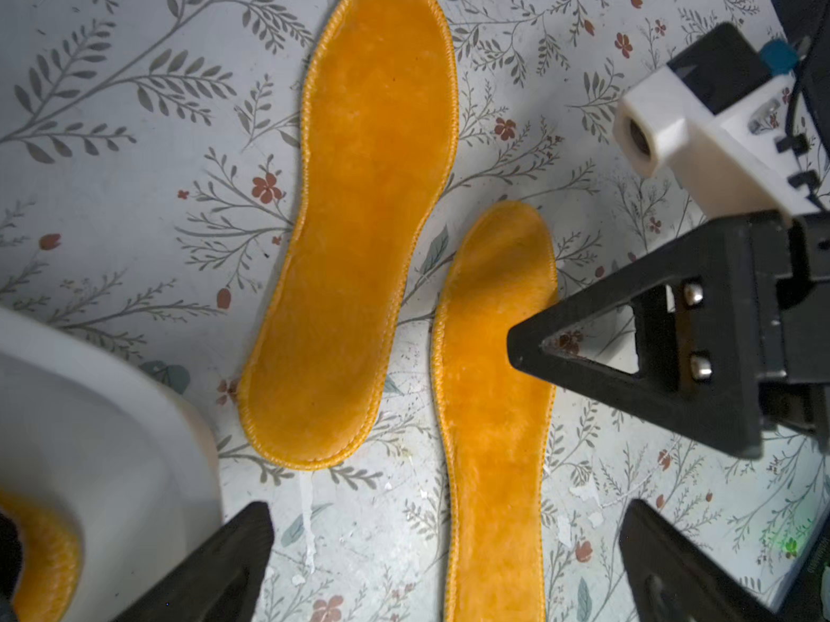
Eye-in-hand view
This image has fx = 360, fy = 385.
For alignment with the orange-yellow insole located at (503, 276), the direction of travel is right.
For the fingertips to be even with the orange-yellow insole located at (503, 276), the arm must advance 122 mm.
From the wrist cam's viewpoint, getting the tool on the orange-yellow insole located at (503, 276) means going up.
